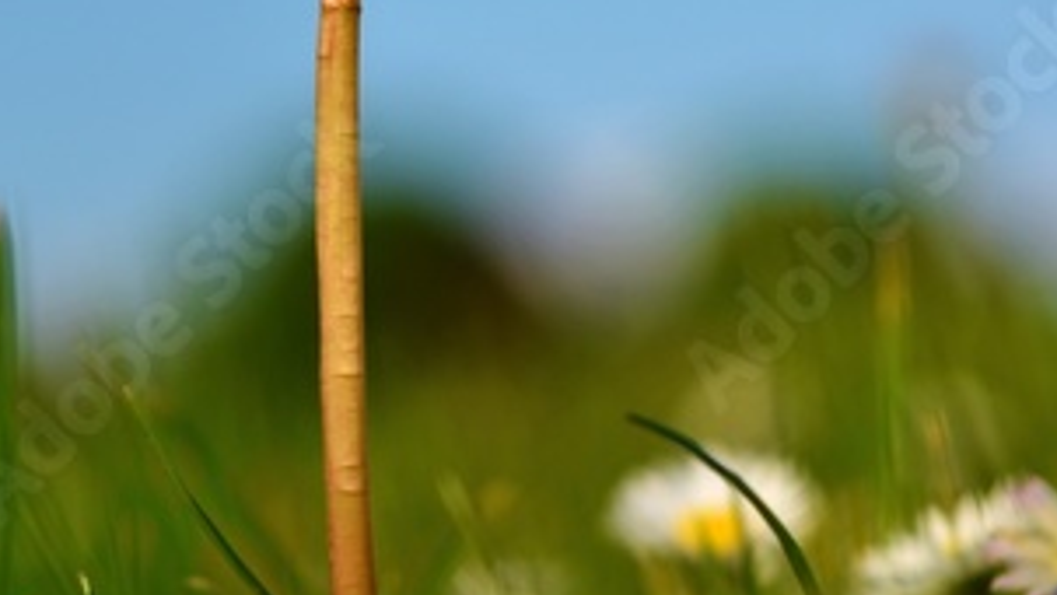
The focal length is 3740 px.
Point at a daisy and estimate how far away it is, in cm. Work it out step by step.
Location: (708, 509)
Opposite edges: (607, 516), (817, 502)
Size in the image = sqrt((817 - 607)^2 + (516 - 502)^2) = 210 px
True size: about 2.2 cm
Depth = focal length * true size / size in the image = 3740 * 2.2 / 210 = 39.2 cm
